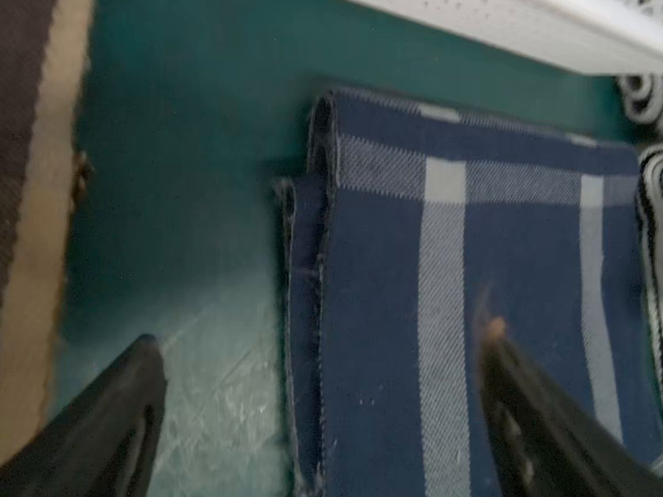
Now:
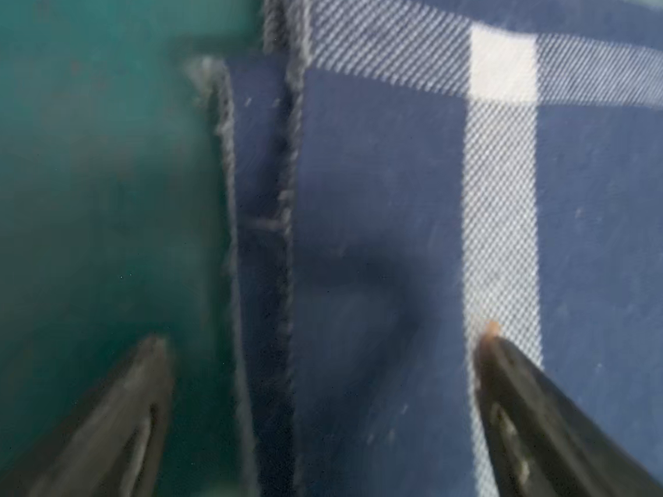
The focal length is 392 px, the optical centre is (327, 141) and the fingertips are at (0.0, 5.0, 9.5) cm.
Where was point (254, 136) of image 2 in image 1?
[305, 222]
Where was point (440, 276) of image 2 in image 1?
[404, 308]
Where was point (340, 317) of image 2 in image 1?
[348, 330]
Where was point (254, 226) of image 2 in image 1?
[302, 273]
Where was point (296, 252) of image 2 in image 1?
[325, 290]
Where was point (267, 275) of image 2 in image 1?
[308, 303]
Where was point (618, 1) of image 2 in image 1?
[522, 135]
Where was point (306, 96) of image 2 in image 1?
[336, 203]
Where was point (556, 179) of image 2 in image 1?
[476, 250]
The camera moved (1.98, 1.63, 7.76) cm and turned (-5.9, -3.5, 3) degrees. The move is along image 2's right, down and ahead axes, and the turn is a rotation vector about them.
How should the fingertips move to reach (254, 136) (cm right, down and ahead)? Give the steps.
Same point in image 1: (305, 222)
Lens distortion: small
With the camera's turn undone = (305, 222) rotated by (5.9, 3.5, -3) degrees = (332, 181)
Disparity in x = 332 - 254 = 78 px
Pixels from centre = 332 - 327 = 5 px
Depth = (focal length * move right - pixels from centre * move ahead) / disparity = (392 * 1.98 - 5 * 7.76) / 78 = (776.16 - 38.8) / 78 = 737.36 / 78 = 9.5 cm
Right of the camera = (x - centre x) * depth / focal length = (254 - 327) * 9.5 / 392 = -1.8 cm
Down from the camera = (y - centre y) * depth / focal length = (136 - 141) * 9.5 / 392 = -0.1 cm
Offset = (right, down, depth) - fingertips = (-1.8, -0.1, 9.5) - (0.0, 5.0, 9.5) = (-1.8, -5.1, 0.0) cm
Between the fingers? no
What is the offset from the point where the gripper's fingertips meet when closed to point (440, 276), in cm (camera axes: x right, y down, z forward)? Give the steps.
Same point in image 1: (404, 308)
Lens distortion: small, but non-square pixels can throw off triangulation
Depth ~ 11.1 cm
Right of the camera ~ 3.2 cm
Down from the camera ~ 3.6 cm
Offset = (right, down, depth) - fingertips = (3.2, 3.6, 11.1) - (0.0, 5.0, 9.5) = (3.2, -1.4, 1.6) cm
Between the fingers? no
